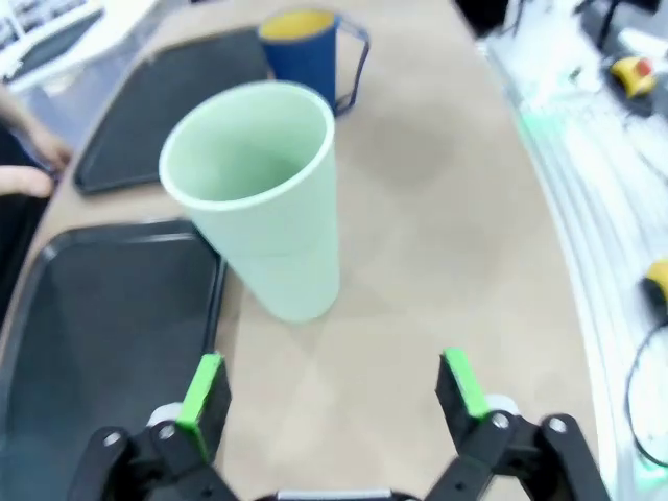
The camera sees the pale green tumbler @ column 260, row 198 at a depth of 15.1 cm.
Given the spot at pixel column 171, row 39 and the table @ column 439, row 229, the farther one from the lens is the spot at pixel column 171, row 39.
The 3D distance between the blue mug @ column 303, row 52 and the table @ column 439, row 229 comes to 20.6 cm.
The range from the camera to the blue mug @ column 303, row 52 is 31.6 cm.
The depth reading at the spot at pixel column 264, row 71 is 47.5 cm.
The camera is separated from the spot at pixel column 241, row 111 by 20.3 cm.
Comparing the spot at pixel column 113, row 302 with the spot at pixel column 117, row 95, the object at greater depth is the spot at pixel column 117, row 95.
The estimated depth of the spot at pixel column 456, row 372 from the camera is 11.6 cm.
